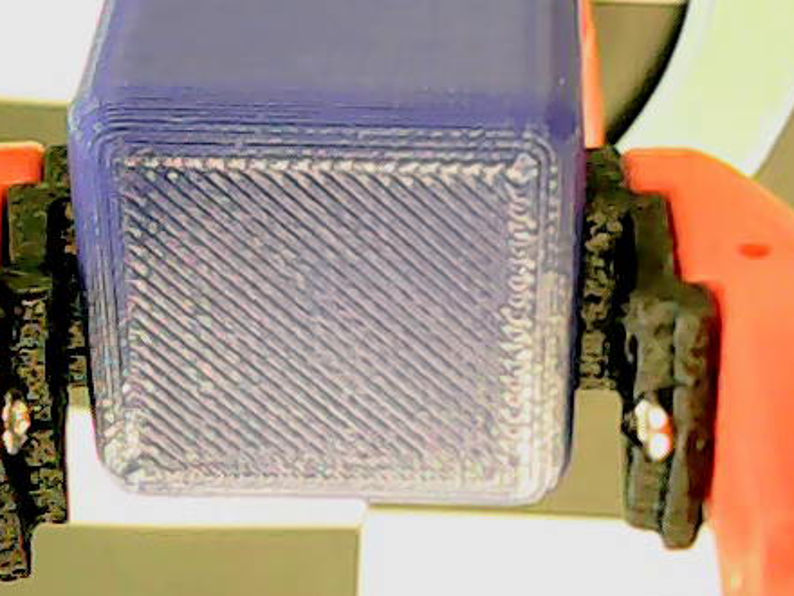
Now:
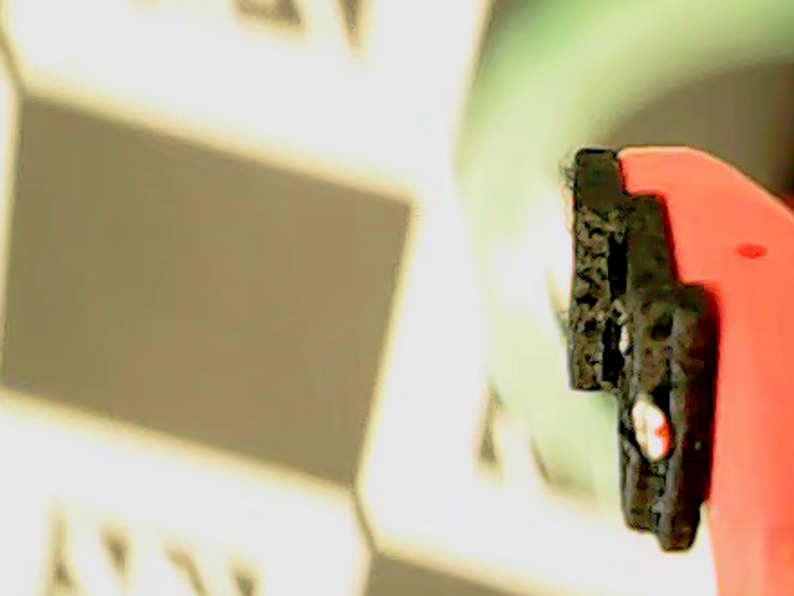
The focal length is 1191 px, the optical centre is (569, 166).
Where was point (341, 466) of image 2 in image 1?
out of view
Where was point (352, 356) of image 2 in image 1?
out of view
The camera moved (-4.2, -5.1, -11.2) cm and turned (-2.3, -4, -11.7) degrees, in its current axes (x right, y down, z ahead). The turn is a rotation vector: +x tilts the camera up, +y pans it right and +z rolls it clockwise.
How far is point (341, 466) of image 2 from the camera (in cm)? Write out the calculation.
Same point in image 1: out of view, so can't triangulate
Estimated depth ≈ 23.6 cm
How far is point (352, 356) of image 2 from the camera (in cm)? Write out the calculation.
Same point in image 1: out of view, so can't triangulate
Estimated depth ≈ 22.3 cm
